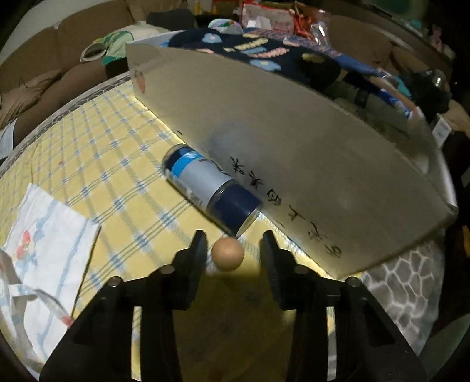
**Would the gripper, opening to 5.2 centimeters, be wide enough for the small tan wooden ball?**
Yes

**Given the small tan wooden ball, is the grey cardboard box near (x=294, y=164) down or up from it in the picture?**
up

